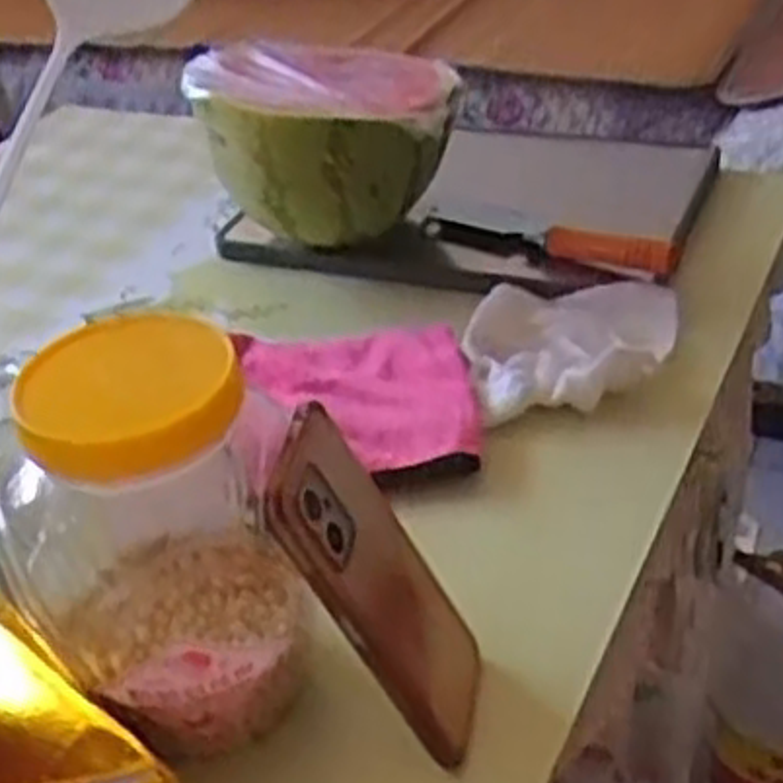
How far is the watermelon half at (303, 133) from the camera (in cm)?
92.9
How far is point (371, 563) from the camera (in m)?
0.534
